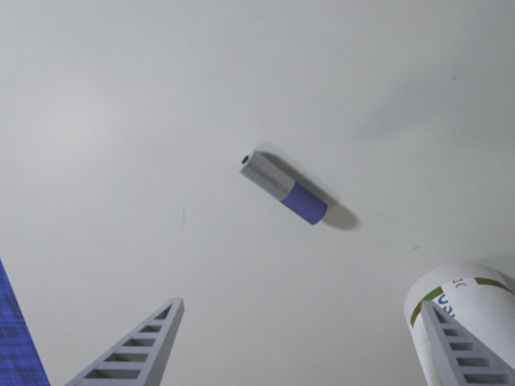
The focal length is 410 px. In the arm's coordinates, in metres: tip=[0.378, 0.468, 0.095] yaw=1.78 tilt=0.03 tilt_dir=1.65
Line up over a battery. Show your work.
Battery: pixel (282, 187)
Going straight down, the gripper lands at: (298, 196)
Offset right in the picture ≈ -0.008 m
Offset up in the picture ≈ 0.006 m
Picture right, in the arm's axes = (cos(yaw), sin(yaw)) = (cos(1.78), sin(1.78)) = (-0.208, 0.978)
Picture up, in the arm's axes = (-sin(yaw), cos(yaw)) = (-0.978, -0.208)
Move = offset right × picture right + offset up × picture up = -0.008 × (-0.208, 0.978) + 0.006 × (-0.978, -0.208) = (-0.004, -0.009) m
Target = tip + move = (0.378, 0.468) + (-0.004, -0.009) = (0.374, 0.459) m
Distance to move = √((-0.004)² + (-0.009)²) = 0.010 m
Lined up to begin with (within 0.02 m)? 0.010 < 0.02, so yes
